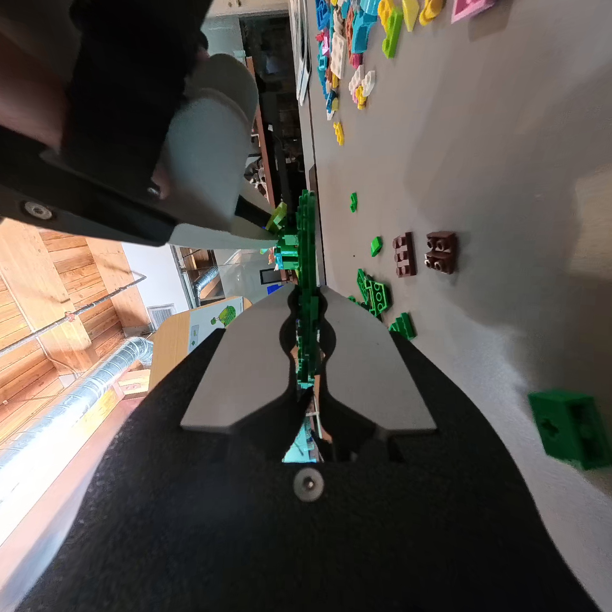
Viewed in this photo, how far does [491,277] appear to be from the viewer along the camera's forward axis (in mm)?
90

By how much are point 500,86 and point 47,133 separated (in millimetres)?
130

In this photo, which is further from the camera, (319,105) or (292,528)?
(319,105)

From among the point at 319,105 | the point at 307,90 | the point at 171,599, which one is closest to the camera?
the point at 171,599

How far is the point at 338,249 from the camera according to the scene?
34.1cm

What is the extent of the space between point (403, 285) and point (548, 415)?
102mm

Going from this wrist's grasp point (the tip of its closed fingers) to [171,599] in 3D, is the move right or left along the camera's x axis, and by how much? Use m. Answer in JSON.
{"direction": "left", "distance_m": 0.020}

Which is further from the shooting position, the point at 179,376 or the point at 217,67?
the point at 217,67

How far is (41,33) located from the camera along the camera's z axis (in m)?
0.06

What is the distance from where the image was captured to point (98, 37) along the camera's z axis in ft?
0.20

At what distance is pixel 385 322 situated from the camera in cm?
20.2

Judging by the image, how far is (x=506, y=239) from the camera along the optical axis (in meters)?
0.08

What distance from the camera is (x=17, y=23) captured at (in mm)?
59

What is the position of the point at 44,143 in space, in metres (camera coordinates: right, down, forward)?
(-0.077, -0.048, 0.075)

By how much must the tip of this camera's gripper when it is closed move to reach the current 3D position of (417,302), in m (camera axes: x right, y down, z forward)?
(0.063, 0.007, 0.002)

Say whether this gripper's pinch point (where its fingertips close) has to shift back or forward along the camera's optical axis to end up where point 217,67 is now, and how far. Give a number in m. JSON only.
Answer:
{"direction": "back", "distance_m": 0.047}

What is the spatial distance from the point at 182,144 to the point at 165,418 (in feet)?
0.28

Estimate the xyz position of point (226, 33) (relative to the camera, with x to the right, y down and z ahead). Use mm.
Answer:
(-932, -3190, 3011)

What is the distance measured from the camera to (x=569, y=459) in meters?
0.06

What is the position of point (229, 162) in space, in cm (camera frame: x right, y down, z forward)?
(-2.8, -5.3, 9.4)

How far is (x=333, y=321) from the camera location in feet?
0.33

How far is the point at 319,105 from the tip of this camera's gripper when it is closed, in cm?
31.0

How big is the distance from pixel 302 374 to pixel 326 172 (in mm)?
316

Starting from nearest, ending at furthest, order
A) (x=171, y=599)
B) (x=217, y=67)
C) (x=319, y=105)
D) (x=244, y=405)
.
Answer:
1. (x=171, y=599)
2. (x=244, y=405)
3. (x=217, y=67)
4. (x=319, y=105)

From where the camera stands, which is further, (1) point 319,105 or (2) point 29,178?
(1) point 319,105

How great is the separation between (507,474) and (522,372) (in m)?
0.04
